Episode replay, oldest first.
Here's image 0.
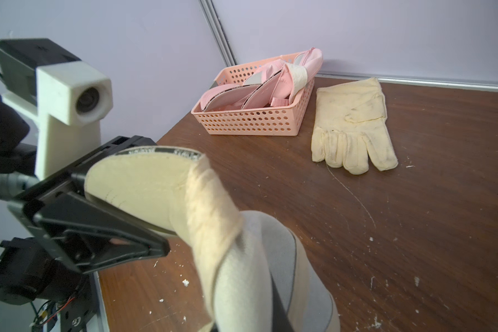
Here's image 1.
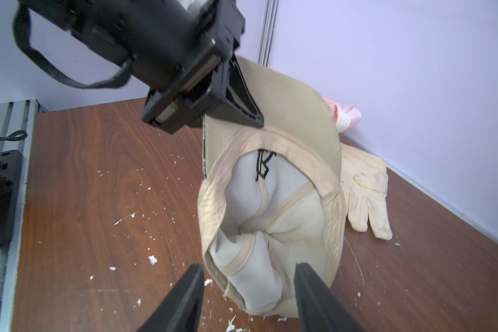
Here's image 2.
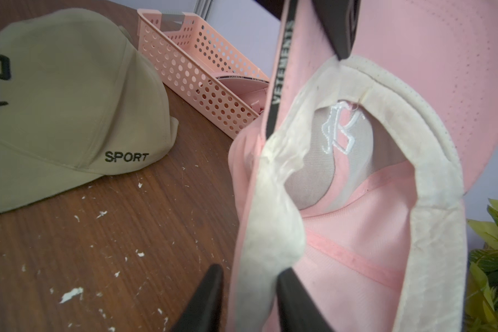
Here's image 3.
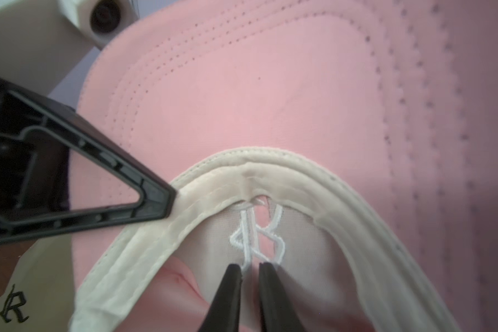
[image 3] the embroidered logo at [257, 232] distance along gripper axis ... 0.2 inches
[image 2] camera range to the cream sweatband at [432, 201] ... 5.5 inches
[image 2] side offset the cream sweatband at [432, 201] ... right: 5.6 inches
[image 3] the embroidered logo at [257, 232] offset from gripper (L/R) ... right: 0.3 inches
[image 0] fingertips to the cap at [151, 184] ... 2.6 inches
